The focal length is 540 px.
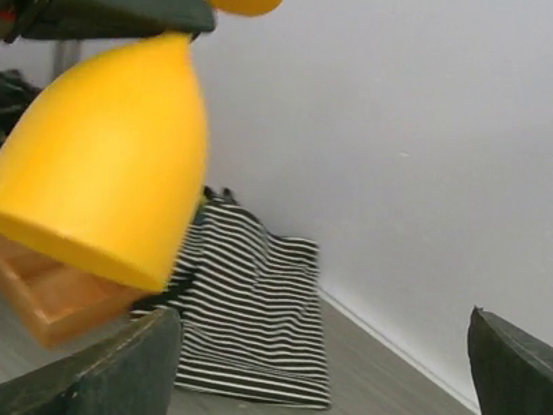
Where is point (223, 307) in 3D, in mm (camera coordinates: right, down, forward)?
(-62, 119, 636)

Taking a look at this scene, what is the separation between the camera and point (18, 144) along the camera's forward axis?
221mm

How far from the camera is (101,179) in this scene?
0.697 feet

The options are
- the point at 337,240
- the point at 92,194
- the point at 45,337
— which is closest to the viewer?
the point at 92,194

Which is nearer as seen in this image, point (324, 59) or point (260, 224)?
point (324, 59)

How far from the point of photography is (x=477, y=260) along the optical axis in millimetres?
620

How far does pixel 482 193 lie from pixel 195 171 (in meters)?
0.430

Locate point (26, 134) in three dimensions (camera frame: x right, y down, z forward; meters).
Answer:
(-0.097, -0.028, 0.222)

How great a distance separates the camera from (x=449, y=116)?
57.5 cm

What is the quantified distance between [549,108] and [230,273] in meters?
0.398

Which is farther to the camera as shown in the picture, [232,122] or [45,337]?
[232,122]

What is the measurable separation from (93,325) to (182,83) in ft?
1.316

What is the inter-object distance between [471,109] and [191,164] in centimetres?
40.7

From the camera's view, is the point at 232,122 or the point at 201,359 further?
the point at 232,122

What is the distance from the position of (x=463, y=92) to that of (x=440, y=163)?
83 millimetres

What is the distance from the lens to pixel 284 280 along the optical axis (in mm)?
700

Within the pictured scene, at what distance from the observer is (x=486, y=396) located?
0.406 ft

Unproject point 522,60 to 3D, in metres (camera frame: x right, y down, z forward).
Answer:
(0.241, -0.144, 0.516)

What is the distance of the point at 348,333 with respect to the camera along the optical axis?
700mm

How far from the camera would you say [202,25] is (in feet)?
0.887

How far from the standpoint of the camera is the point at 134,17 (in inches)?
9.59

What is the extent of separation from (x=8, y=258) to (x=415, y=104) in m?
0.456

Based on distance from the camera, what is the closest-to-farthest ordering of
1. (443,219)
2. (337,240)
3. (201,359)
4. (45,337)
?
(45,337) < (201,359) < (443,219) < (337,240)
